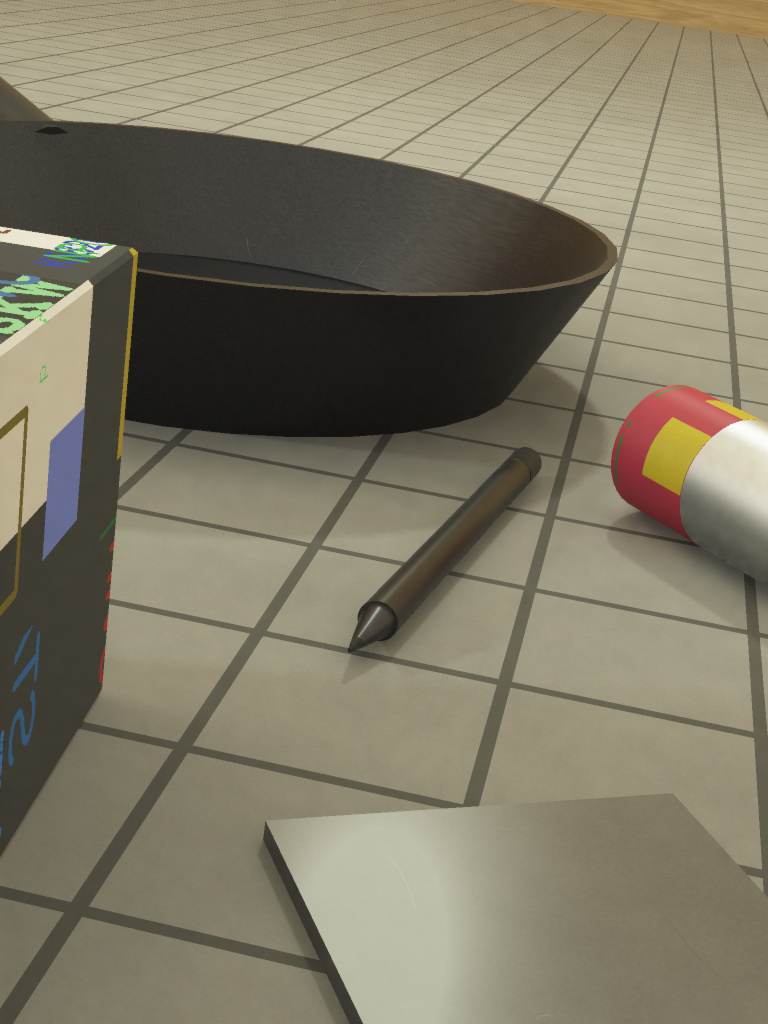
Question: Which one is farther, camera-wise: the pen near (443, 551) or the point at (580, 254)?
Answer: Farther: the point at (580, 254)

Question: depth of the point at (136, 439) relative to the point at (471, 618), how much more
Answer: Something like 7.5 cm.

Question: How much distance separates the camera from the point at (438, 933)?
Answer: It's roughly 21.9 cm from the lens.

